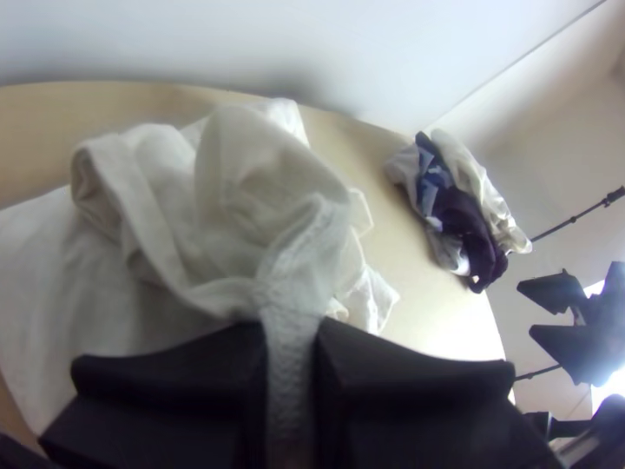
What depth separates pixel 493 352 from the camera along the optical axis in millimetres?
560

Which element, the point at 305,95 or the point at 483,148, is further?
the point at 483,148

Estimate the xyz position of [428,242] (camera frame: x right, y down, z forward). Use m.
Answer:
(0.212, 0.014, 0.520)

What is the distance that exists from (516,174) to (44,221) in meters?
1.97

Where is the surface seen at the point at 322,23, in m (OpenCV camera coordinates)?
(0.024, -0.361, 0.420)

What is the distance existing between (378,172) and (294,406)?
473 millimetres

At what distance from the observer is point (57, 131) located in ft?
0.62

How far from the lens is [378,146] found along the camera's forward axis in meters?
0.56

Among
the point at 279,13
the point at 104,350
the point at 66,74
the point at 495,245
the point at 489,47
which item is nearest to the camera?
the point at 104,350

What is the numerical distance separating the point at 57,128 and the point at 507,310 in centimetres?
159.4

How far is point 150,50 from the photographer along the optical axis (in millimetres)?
332

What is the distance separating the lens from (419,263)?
1.539 feet

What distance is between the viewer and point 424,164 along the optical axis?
20.36 inches

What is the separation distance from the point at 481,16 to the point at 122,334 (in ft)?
2.75

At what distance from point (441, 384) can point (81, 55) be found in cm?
48.7

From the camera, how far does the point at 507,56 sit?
65.5cm

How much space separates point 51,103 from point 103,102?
0.06 meters

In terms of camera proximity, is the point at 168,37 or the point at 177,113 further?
the point at 168,37

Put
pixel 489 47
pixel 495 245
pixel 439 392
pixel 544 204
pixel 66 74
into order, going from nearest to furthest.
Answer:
1. pixel 439 392
2. pixel 66 74
3. pixel 495 245
4. pixel 489 47
5. pixel 544 204

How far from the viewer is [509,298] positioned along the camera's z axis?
3.819 ft

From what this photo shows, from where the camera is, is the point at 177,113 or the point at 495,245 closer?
the point at 177,113

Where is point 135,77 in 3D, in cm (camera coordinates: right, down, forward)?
(-27.0, -24.8, 36.1)

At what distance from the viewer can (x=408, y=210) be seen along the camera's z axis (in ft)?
1.71
